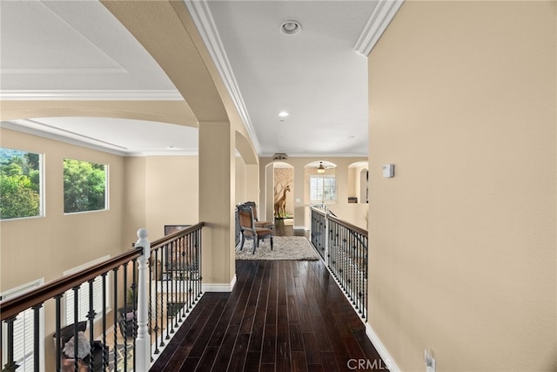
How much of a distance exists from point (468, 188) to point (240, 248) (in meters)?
5.26

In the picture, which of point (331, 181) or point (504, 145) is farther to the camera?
point (331, 181)

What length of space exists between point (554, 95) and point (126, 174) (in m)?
10.7

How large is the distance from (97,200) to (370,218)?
8841mm

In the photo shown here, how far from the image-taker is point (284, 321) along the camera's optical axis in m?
2.71

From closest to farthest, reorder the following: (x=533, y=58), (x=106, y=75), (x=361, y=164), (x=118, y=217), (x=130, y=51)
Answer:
(x=533, y=58) → (x=130, y=51) → (x=106, y=75) → (x=118, y=217) → (x=361, y=164)

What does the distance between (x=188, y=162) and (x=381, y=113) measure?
8596 millimetres

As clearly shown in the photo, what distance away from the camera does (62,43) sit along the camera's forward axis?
2.45 meters

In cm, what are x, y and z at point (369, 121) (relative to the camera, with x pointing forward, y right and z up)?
(240, 83, 59)

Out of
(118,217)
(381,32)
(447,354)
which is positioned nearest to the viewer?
(447,354)

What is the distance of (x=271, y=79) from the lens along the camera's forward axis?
10.4ft

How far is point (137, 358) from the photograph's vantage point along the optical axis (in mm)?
1920

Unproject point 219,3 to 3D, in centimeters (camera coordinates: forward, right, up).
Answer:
(188, -42, 129)

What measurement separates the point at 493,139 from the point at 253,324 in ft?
8.19

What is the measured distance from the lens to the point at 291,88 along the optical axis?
11.4 ft

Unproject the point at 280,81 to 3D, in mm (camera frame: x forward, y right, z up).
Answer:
(3229, 27, 1277)

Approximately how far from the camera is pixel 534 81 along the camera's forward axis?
0.89 m

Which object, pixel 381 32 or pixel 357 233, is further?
pixel 357 233

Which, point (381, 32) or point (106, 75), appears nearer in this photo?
point (381, 32)

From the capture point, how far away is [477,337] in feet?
3.76

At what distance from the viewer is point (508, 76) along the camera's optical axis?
98 cm

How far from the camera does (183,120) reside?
12.2 ft

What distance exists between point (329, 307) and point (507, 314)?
223 cm
